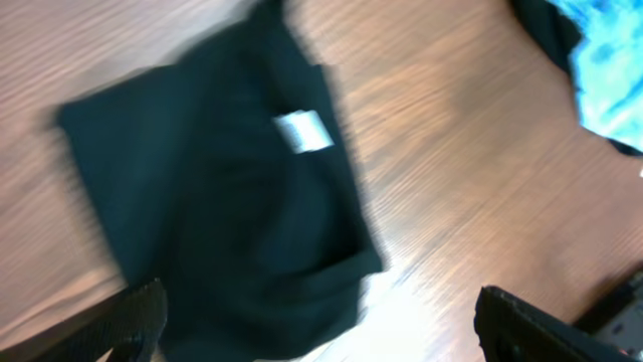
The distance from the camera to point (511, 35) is 312 mm.
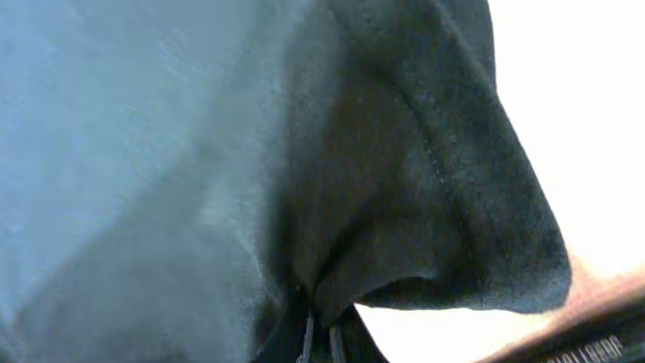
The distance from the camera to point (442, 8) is 126 mm.
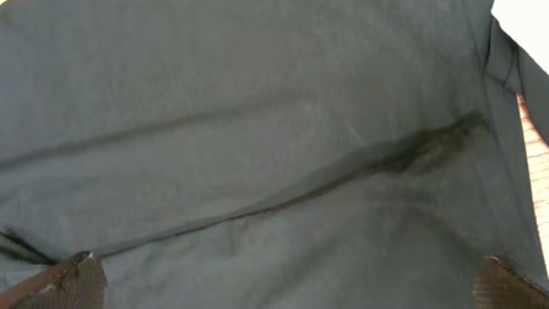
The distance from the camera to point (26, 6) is 357 mm.
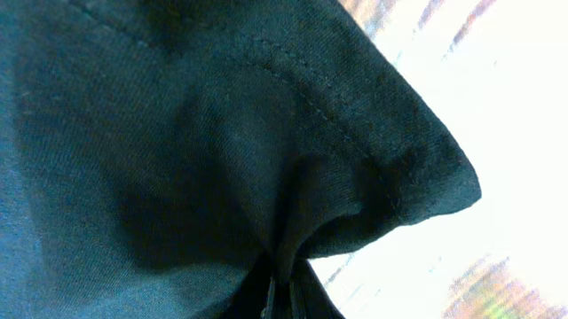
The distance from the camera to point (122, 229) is 92 mm.
